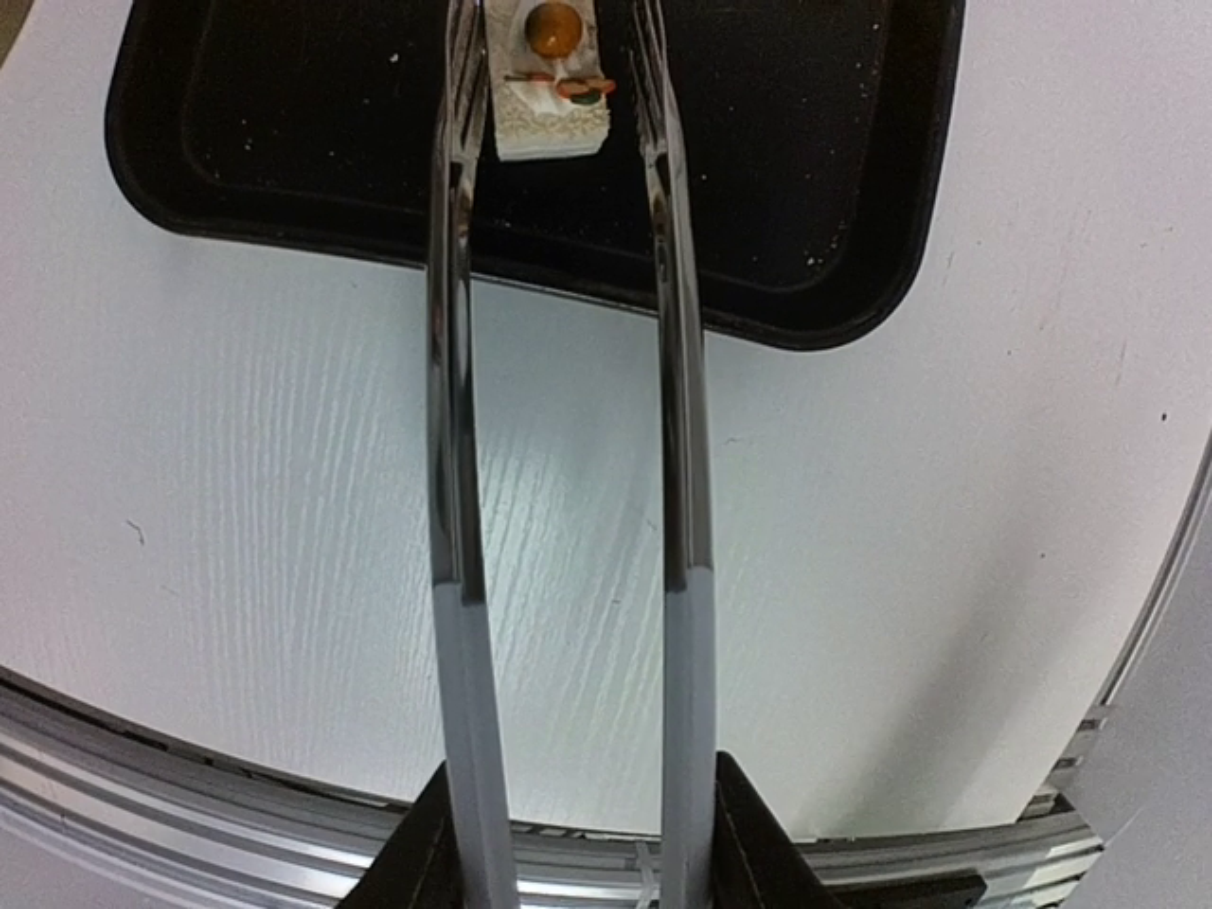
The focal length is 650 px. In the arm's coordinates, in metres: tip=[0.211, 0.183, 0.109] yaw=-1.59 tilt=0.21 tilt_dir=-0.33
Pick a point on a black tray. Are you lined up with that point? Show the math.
Black tray: at (271, 122)
Where the gripper would land: (563, 527)
Gap right in the picture ≈ -0.086 m
Gap up in the picture ≈ 0.130 m
Picture right, in the arm's axes = (cos(yaw), sin(yaw)) = (cos(-1.59), sin(-1.59)) = (-0.019, -1.000)
Picture up, in the arm's axes = (-sin(yaw), cos(yaw)) = (1.000, -0.019)
Move = gap right * picture right + gap up * picture up = -0.086 * (-0.019, -1.000) + 0.130 * (1.000, -0.019) = (0.132, 0.084) m
New position = tip + move = (0.211, 0.183) + (0.132, 0.084) = (0.343, 0.267) m
Length of the move = sqrt(0.132^2 + 0.084^2) = 0.156 m
Lined up (within 0.02 m)? 0.156 >= 0.02, so no
